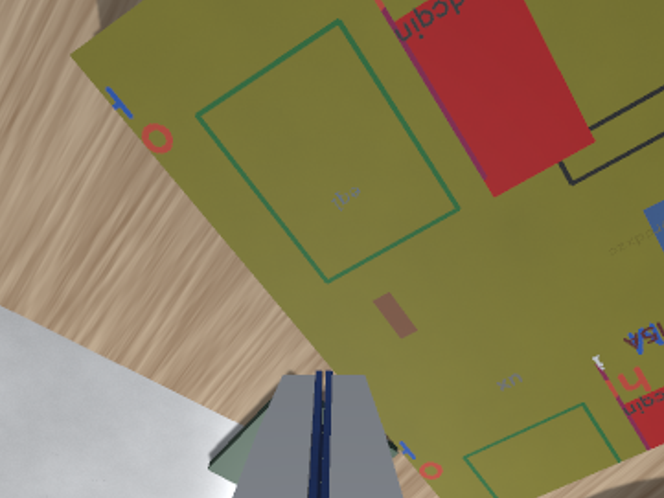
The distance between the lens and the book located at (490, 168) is 20.4 centimeters.
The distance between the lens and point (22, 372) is 27.3 centimeters.
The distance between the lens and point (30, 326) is 26.2 centimeters.
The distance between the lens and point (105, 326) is 26.1 centimeters.
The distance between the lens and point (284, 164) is 20.4 centimeters.
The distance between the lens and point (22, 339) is 26.5 centimeters.
